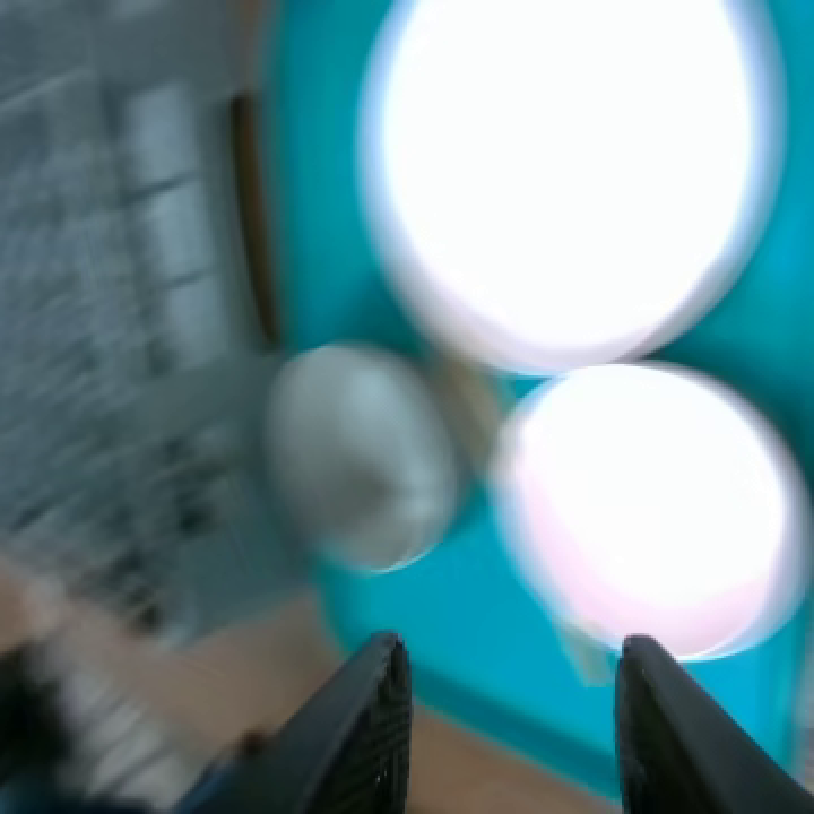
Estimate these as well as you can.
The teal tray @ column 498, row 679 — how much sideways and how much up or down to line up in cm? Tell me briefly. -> Move the gripper 0.8cm left and 24.5cm down.
